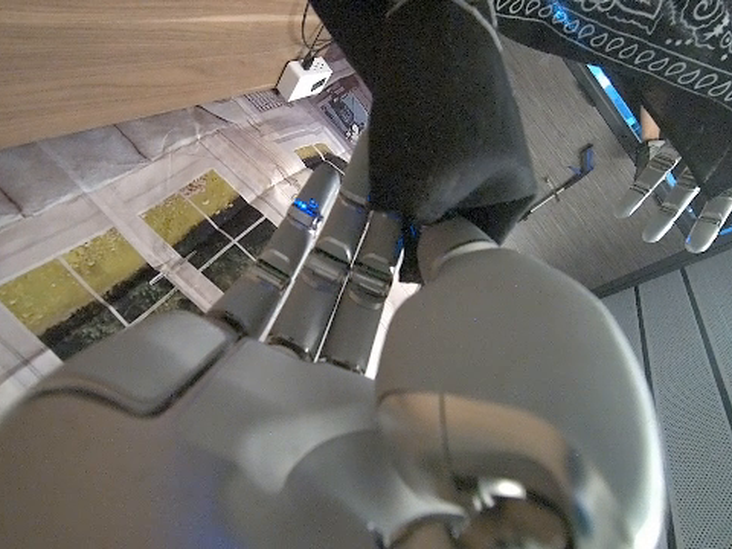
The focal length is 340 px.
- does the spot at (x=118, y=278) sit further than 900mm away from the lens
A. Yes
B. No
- B. No
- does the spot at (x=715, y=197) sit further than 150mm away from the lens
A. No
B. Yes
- B. Yes
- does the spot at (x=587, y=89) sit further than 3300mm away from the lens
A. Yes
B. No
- B. No
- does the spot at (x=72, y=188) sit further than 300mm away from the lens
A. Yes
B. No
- A. Yes
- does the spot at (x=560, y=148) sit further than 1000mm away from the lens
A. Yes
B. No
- A. Yes
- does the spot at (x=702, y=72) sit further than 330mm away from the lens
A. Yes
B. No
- B. No
